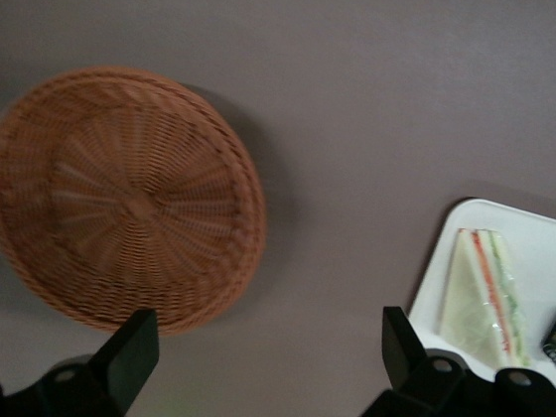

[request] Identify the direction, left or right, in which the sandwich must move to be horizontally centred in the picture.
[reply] Left.
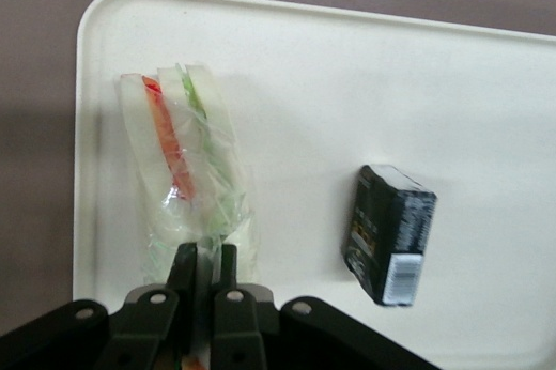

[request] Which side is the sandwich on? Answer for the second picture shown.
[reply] Left.
